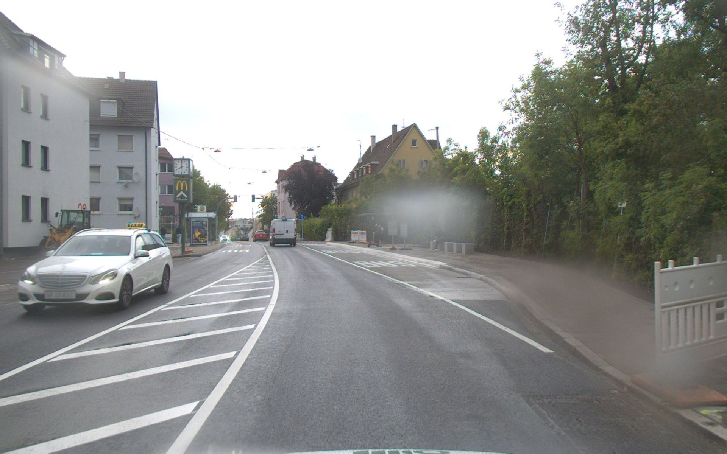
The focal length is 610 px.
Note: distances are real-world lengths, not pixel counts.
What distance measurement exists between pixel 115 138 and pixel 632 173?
4864cm

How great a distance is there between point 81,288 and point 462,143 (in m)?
30.8

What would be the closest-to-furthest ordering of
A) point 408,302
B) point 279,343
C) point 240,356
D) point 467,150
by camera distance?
point 240,356 < point 279,343 < point 408,302 < point 467,150

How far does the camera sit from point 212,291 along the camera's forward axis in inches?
598

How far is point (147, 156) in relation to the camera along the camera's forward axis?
53606 millimetres

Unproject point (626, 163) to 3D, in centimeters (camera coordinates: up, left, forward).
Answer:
(119, -533, 1270)

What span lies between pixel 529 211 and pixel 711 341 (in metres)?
21.0

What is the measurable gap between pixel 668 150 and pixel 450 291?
18.5 feet

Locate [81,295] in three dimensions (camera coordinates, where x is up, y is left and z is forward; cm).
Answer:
(-132, 552, 1171)

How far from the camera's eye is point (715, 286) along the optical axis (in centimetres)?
596

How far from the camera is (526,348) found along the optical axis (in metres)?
7.57

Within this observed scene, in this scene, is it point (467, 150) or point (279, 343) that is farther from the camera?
point (467, 150)

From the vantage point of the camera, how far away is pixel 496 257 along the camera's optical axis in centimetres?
2680

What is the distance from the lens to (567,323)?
8723 millimetres

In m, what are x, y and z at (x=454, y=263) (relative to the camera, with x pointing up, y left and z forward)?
(-1.50, -3.36, 24.28)

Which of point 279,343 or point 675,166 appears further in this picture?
point 675,166

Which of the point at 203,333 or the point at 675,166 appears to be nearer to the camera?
the point at 203,333

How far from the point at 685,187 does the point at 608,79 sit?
9195 millimetres

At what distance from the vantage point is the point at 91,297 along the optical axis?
11630 mm

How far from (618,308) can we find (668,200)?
7.97 ft

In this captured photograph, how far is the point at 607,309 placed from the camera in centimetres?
1012

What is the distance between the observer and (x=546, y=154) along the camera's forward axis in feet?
73.9

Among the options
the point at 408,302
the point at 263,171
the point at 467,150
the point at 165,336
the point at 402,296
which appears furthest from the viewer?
the point at 263,171
